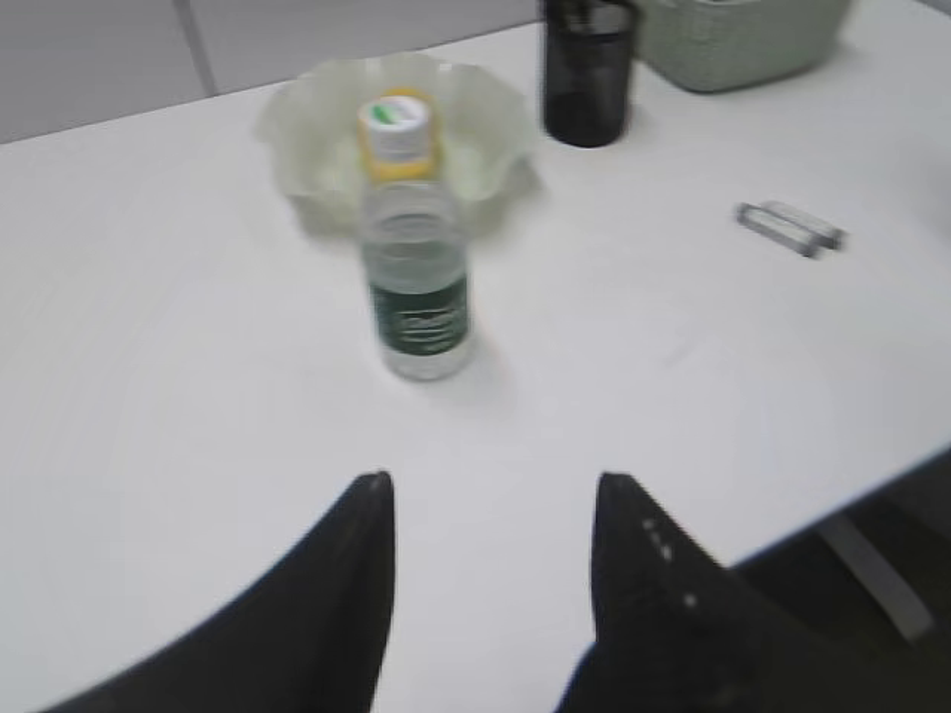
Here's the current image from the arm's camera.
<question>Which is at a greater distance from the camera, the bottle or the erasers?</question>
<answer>erasers</answer>
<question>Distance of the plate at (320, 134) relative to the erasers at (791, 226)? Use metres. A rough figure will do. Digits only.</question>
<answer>0.37</answer>
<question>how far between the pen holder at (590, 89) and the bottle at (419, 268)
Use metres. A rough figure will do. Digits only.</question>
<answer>0.29</answer>
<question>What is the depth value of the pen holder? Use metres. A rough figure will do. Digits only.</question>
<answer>0.59</answer>
